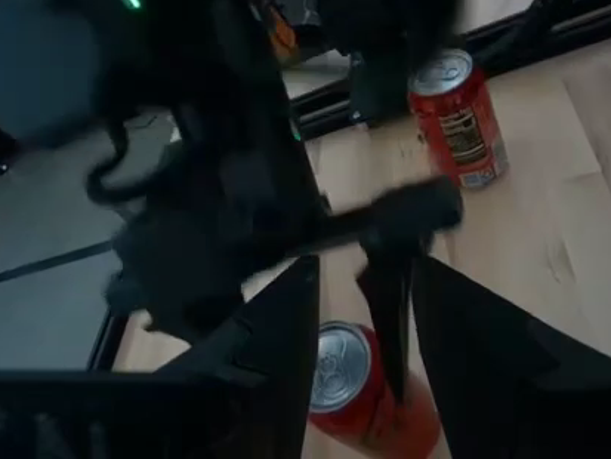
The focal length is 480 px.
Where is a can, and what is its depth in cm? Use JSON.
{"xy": [450, 101], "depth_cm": 37.5}
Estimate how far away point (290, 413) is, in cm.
6.9
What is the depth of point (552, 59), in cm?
50.9
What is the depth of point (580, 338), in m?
0.332
